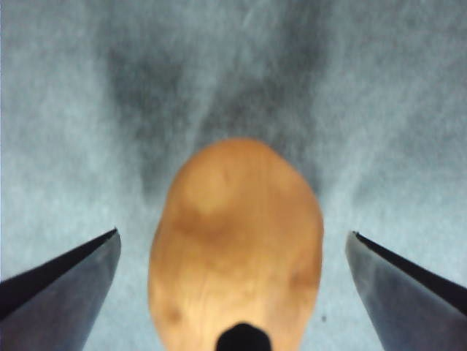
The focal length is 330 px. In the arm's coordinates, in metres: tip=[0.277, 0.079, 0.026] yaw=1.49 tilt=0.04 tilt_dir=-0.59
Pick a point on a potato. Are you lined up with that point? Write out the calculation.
Potato: pixel (236, 245)
Spot straight below the gripper: (239, 238)
Offset right in the image ≈ -0.001 m
Offset up in the image ≈ 0.021 m, ignoring height (the point only appears below the landing spot because of the viewpoint)
Image right, in the arm's axes = (cos(yaw), sin(yaw)) = (cos(1.49), sin(1.49)) = (0.081, 0.997)
Image up, in the arm's axes = (-sin(yaw), cos(yaw)) = (-0.997, 0.081)
Move = offset right × image right + offset up × image up = -0.001 × (0.081, 0.997) + 0.021 × (-0.997, 0.081) = (-0.021, 0.001) m
Target = tip + move = (0.277, 0.079) + (-0.021, 0.001) = (0.256, 0.080) m
Distance to move = √((-0.021)² + 0.001²) = 0.021 m
Lined up (within 0.02 m)? 0.021 ≥ 0.02, so no
